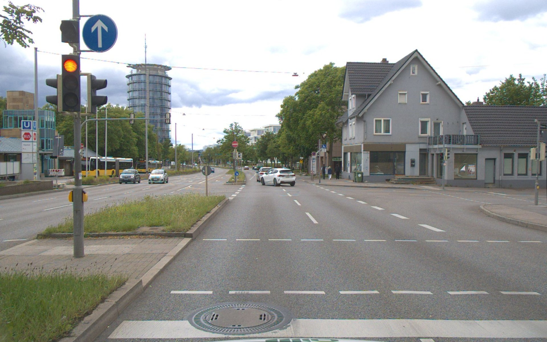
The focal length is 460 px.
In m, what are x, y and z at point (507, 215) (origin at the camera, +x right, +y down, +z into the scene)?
(7.37, 1.44, 14.78)

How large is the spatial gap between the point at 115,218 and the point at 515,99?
49730 mm

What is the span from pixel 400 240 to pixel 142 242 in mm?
5411

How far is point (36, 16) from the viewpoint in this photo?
11.4 ft

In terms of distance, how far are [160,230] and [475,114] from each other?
39.2m

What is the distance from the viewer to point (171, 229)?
32.4ft

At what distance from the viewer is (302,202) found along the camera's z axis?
67.6ft

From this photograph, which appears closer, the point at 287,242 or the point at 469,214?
the point at 287,242

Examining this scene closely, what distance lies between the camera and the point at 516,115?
42.7m

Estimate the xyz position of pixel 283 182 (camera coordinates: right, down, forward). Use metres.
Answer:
(0.43, 1.12, 38.21)

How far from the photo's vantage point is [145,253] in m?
7.97

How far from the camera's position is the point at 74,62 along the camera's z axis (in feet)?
23.8

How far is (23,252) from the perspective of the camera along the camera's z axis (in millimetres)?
8207

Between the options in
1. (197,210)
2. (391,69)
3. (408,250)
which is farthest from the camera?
(391,69)

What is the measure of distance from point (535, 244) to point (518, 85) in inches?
1810

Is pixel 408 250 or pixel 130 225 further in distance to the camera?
pixel 130 225

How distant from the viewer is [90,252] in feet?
26.4

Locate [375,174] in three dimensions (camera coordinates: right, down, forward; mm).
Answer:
(9291, 582, 43999)

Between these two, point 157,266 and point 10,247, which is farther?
point 10,247

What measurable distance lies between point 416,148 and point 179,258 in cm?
3932

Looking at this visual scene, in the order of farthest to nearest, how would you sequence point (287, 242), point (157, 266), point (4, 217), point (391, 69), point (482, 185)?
point (391, 69), point (482, 185), point (4, 217), point (287, 242), point (157, 266)

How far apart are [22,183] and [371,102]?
29428 mm

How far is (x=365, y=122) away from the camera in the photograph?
43801mm
